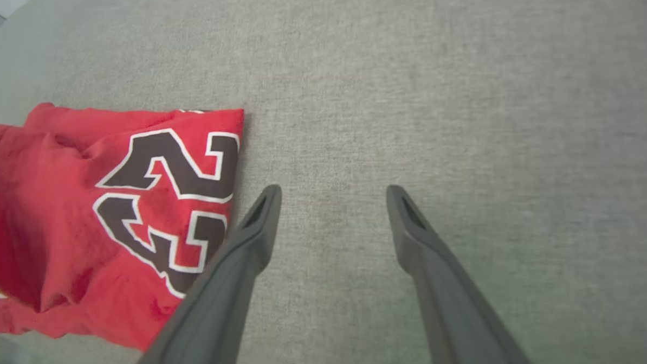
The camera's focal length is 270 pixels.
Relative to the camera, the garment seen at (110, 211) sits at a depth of 14 cm.
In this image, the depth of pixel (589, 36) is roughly 12 cm.
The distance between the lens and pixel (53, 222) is 15 cm.
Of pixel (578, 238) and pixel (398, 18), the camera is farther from pixel (398, 18).
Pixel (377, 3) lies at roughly 16 cm from the camera.
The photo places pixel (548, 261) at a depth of 11 cm.
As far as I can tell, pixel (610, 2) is 12 cm from the camera.
